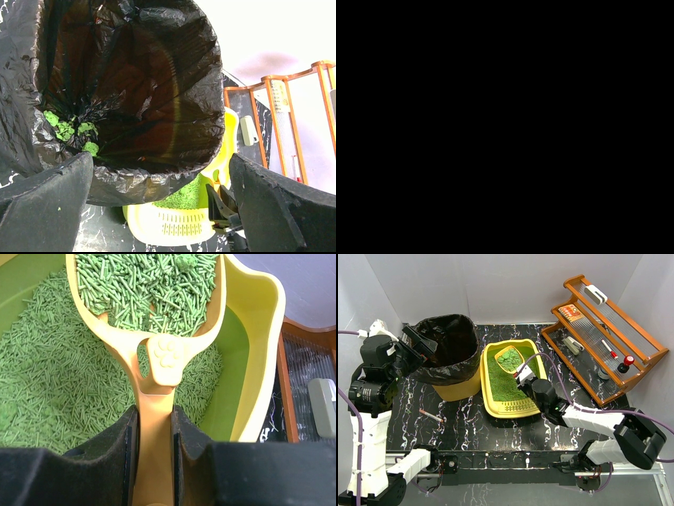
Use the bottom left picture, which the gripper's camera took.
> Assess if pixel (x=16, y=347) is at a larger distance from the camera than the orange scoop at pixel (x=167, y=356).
Yep
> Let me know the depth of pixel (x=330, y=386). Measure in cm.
41 cm
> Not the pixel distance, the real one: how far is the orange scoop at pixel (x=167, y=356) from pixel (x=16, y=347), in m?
0.20 m
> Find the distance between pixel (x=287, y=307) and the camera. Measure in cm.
51 cm
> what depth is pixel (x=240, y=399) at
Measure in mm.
253 mm
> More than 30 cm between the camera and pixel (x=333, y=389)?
Yep
